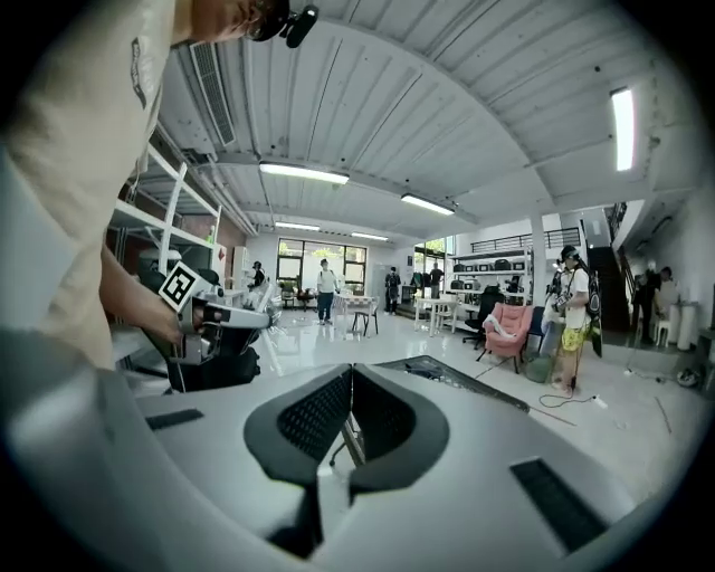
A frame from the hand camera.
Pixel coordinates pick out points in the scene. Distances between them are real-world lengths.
As the crow flies, pixel [457, 239] to pixel [470, 162] is 5.0 meters.
The range offset of pixel [354, 220] beyond pixel [307, 163] is 2.3 meters.
Pixel [399, 268] sits 5.3 meters from the camera.
The distance of pixel [296, 154] from pixel [354, 220] is about 2.6 meters.
Measured in 3D, the distance from pixel [356, 235] to pixel [307, 163] is 2.8 meters.
The camera sees pixel [296, 154] at a depth of 2.1 meters.
The distance from the camera to pixel [470, 162] is 1.9 meters.
